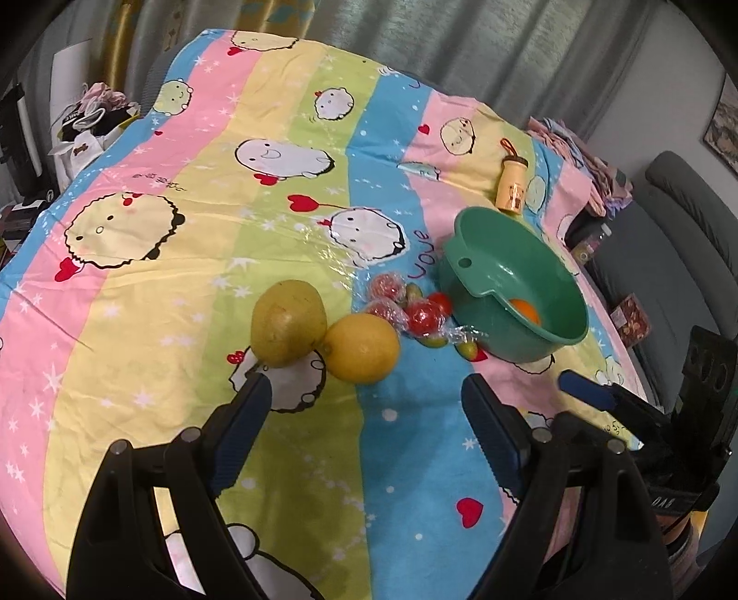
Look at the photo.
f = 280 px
- distance the striped sheet located at [139, 286] to pixel [195, 225] (cm): 9.6
- depth to pixel [561, 156] (cm): 62.6
